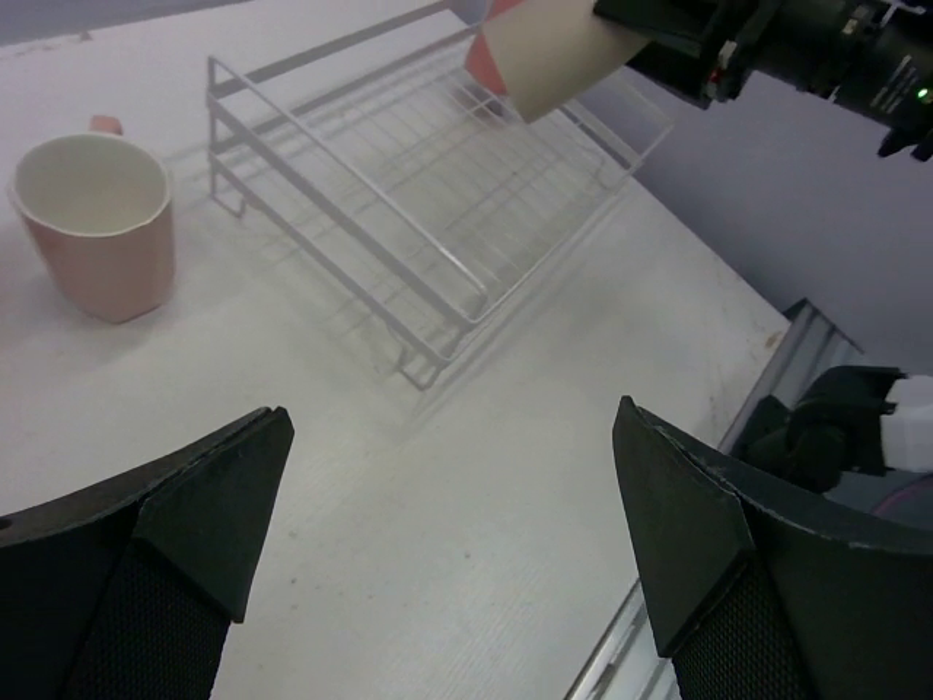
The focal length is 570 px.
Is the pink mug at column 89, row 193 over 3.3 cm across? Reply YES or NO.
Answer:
YES.
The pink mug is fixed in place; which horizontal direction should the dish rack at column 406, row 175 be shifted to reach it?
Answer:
Left.
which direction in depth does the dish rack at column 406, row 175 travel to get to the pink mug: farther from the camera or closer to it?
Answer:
Closer.
